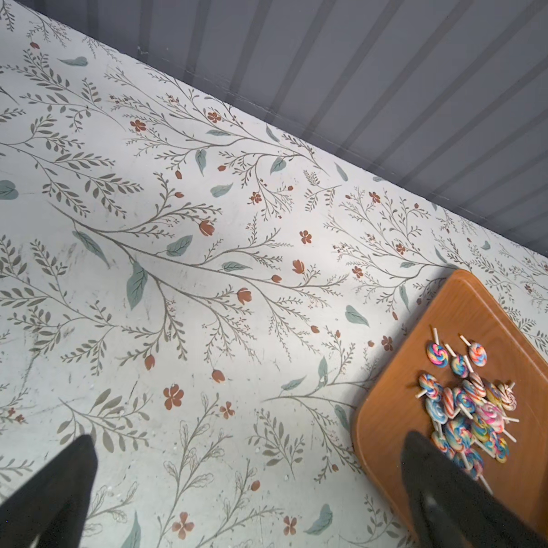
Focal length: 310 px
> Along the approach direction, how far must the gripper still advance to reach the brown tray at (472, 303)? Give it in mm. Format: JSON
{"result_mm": 288}
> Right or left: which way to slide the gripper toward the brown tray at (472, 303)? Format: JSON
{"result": "right"}
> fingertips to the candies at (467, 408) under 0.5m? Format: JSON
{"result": true}
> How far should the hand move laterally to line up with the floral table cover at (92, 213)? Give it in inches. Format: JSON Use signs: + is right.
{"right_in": -5.3}
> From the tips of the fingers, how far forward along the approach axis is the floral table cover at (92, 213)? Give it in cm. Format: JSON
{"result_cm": 20.2}
